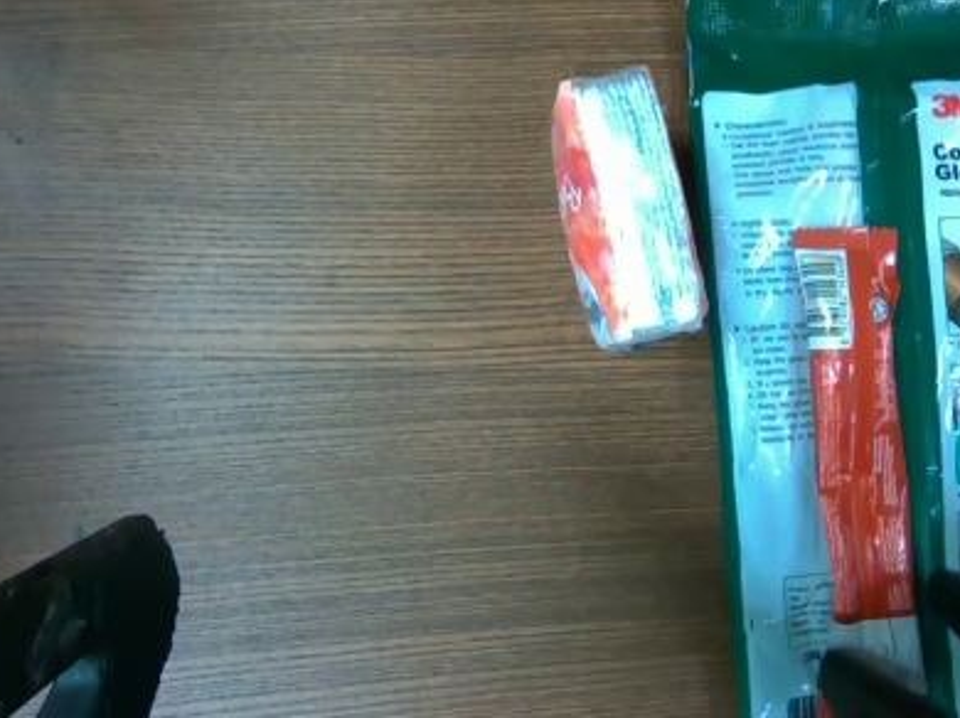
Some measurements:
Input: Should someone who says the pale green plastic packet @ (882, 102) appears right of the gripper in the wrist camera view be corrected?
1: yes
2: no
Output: 2
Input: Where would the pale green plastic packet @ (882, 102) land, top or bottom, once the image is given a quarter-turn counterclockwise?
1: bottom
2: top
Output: 2
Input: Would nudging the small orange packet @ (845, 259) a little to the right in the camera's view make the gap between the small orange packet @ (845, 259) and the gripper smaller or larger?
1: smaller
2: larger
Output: 2
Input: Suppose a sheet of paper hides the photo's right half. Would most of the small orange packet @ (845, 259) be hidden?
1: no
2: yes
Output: 2
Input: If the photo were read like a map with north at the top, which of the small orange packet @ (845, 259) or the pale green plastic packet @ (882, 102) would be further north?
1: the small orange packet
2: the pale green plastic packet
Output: 2
